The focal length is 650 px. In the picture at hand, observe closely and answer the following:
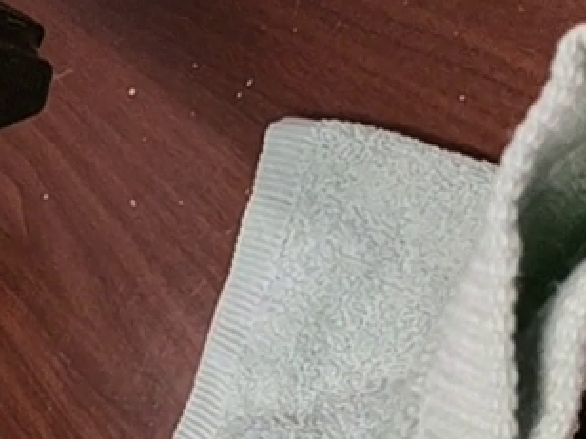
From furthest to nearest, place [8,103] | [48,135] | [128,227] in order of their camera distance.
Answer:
[48,135], [128,227], [8,103]

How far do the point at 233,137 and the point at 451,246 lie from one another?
92 millimetres

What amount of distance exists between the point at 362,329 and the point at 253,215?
0.053m

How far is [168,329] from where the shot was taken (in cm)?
22.8

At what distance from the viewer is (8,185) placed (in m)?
0.294

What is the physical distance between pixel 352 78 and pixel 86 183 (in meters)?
0.122

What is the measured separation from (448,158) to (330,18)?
0.238 feet

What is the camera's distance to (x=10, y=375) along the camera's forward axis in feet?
0.884

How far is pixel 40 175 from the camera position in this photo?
0.281 m

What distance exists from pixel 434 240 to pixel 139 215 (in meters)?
0.118

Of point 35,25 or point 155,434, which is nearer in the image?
point 35,25

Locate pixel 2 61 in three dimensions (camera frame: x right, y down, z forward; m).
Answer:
(-0.070, -0.039, 0.143)

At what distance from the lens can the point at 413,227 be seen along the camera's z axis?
0.186m

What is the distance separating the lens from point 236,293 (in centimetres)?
21.0

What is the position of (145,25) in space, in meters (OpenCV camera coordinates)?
(-0.064, -0.084, 0.266)

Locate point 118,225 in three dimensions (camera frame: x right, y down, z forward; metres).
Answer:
(-0.069, 0.001, 0.250)

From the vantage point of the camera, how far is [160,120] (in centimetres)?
24.9

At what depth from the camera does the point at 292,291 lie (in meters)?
0.200

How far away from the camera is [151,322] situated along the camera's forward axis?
0.233m

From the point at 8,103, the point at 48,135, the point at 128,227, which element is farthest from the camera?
the point at 48,135

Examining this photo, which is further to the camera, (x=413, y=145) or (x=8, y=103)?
(x=413, y=145)
